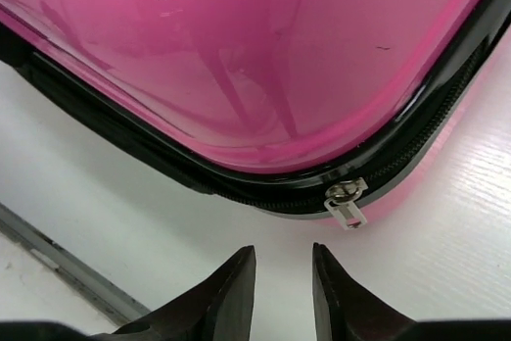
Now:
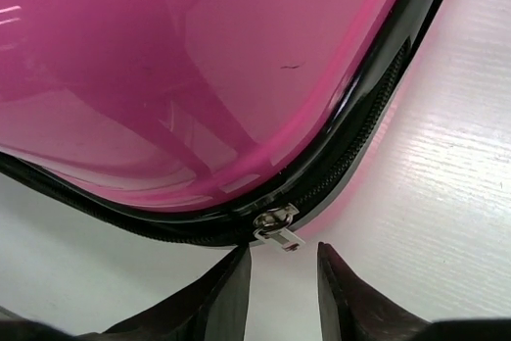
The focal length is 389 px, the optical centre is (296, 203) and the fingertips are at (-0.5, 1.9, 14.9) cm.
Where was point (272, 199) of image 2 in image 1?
[345, 172]
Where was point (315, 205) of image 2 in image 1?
[383, 184]
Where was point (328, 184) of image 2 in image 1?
[397, 165]
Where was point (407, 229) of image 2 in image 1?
[463, 230]
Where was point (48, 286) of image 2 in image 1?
[122, 247]
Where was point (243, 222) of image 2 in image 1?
[315, 192]
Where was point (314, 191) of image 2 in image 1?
[384, 170]
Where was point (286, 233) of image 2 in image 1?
[352, 208]
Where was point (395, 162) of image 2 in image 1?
[457, 163]
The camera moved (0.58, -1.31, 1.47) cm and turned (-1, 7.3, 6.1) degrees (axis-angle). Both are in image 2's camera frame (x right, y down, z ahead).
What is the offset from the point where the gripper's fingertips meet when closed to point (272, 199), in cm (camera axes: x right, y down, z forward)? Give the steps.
In image 1: (345, 172)
Lens distortion: small
Corrected for the turn = (345, 172) rotated by (1, -7.3, -6.1) degrees = (291, 163)
Parallax in y = 163 - 199 = -36 px
Pixels from centre = 163 - 203 = -40 px
Depth = (focal length * move down - pixels from centre * move ahead) / parallax = (389 * (-1.31) - (-40) * 1.47) / (-36) = (-509.59 - (-58.8)) / (-36) = -450.79 / (-36) = 12.5 cm
Right of the camera = (x - centre x) * depth / focal length = (272 - 296) * 12.5 / 389 = -0.8 cm
Down from the camera = (y - centre y) * depth / focal length = (199 - 203) * 12.5 / 389 = -0.1 cm
From the fingertips = (right, down, depth) - fingertips = (-0.8, -0.1, 12.5) - (-0.5, 1.9, 14.9) = (-0.3, -2.0, -2.4) cm
Is that point where the fingertips would close? no
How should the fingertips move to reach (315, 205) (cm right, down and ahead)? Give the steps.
In image 1: (383, 184)
Lens distortion: small
Corrected for the turn = (383, 184) rotated by (1, -7.3, -6.1) degrees = (329, 171)
Parallax in y = 171 - 205 = -34 px
Pixels from centre = 171 - 203 = -32 px
Depth = (focal length * move down - pixels from centre * move ahead) / parallax = (389 * (-1.31) - (-32) * 1.47) / (-34) = (-509.59 - (-47.04)) / (-34) = -462.55 / (-34) = 13.6 cm
Right of the camera = (x - centre x) * depth / focal length = (315 - 296) * 13.6 / 389 = 0.7 cm
Down from the camera = (y - centre y) * depth / focal length = (205 - 203) * 13.6 / 389 = 0.1 cm
From the fingertips = (right, down, depth) - fingertips = (0.7, 0.1, 13.6) - (-0.5, 1.9, 14.9) = (1.2, -1.8, -1.3) cm
Is that point where the fingertips would close? no
